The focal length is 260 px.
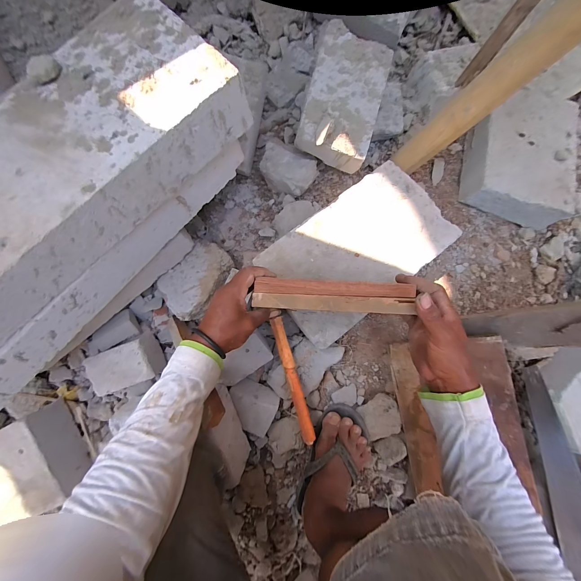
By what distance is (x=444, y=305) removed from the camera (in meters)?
0.35

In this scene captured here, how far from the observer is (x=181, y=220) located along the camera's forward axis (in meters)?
0.41

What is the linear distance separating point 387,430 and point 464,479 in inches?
8.63

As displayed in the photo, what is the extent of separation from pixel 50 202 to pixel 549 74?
1.07m

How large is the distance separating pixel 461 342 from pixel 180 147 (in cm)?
41.7

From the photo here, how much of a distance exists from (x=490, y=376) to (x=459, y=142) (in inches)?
20.74

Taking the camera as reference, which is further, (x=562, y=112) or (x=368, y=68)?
(x=562, y=112)

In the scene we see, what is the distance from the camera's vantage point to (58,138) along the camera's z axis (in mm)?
295

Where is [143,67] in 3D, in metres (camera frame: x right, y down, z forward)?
(-0.172, -0.261, 0.303)

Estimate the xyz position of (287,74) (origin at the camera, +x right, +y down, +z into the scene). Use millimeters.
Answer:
(-8, -493, 590)

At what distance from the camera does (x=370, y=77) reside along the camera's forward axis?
45.3cm

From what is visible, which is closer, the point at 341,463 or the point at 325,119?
the point at 325,119

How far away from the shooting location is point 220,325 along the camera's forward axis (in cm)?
33.7

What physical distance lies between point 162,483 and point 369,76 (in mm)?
663

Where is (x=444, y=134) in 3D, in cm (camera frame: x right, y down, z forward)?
(26.8, -27.3, 45.1)

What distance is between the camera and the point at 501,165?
0.53m

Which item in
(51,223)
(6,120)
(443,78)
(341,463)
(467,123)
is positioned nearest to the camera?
(51,223)

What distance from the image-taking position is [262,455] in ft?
1.76

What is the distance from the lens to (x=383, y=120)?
53.8 cm

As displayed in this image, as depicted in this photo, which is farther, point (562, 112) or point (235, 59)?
point (562, 112)

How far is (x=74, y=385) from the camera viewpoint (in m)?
0.54

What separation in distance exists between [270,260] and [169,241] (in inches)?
6.71

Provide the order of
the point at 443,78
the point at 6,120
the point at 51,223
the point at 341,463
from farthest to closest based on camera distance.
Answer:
the point at 443,78 > the point at 341,463 > the point at 6,120 > the point at 51,223
